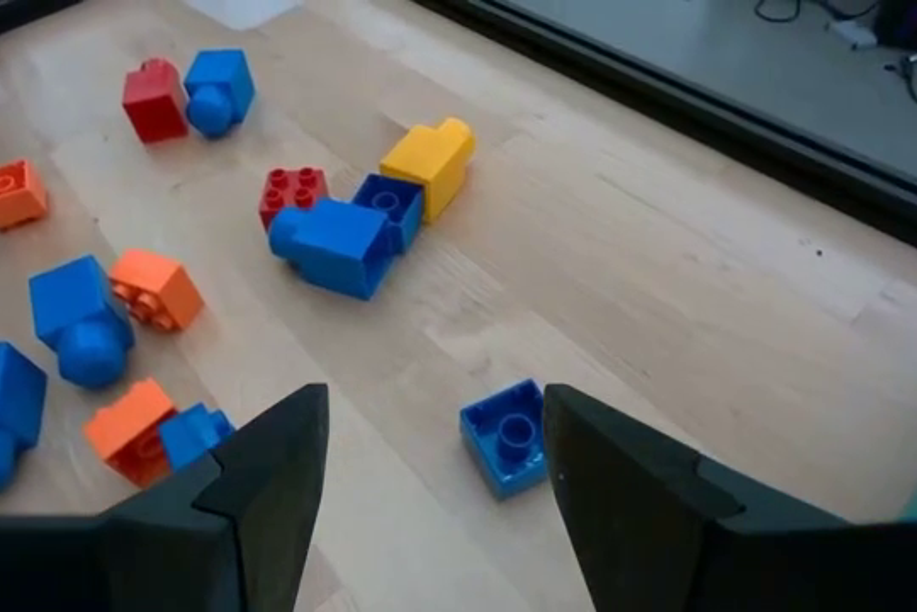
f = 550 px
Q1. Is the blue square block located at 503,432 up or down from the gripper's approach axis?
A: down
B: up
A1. A

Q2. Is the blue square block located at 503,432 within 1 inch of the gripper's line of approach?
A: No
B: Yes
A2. A

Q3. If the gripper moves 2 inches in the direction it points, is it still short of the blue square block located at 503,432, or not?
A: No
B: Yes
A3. B

